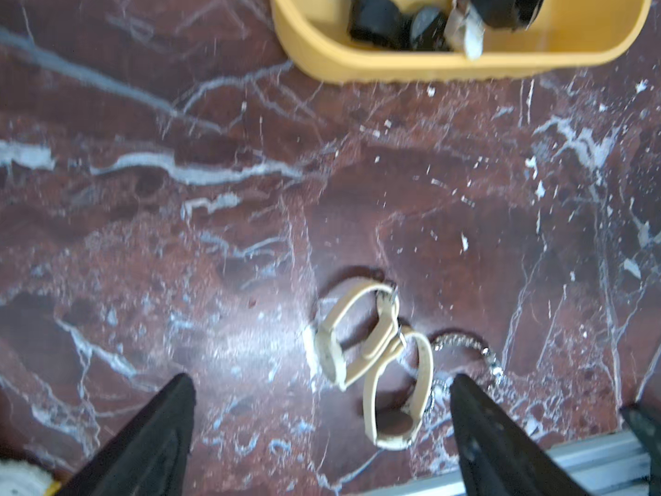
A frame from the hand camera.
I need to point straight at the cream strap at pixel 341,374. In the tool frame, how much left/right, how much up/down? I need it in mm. Right: 10 mm / down: 85 mm.
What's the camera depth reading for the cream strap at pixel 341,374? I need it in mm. Around 197 mm.
